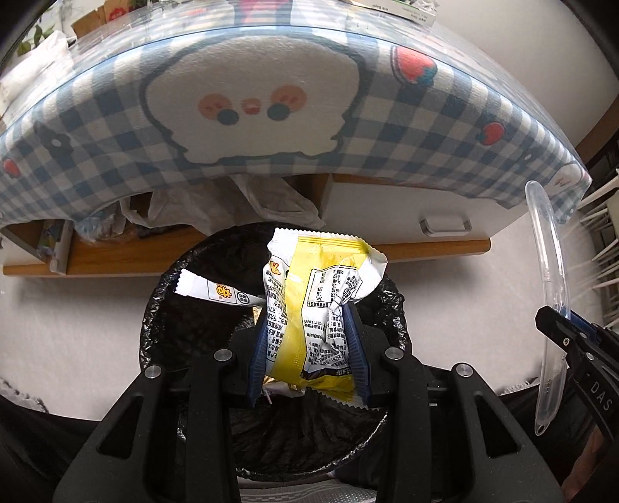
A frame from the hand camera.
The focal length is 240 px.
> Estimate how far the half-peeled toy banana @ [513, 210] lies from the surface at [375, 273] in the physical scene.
half-peeled toy banana not found
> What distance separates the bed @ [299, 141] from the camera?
not found
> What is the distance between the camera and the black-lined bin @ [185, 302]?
25.0 centimetres
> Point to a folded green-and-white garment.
folded green-and-white garment not found
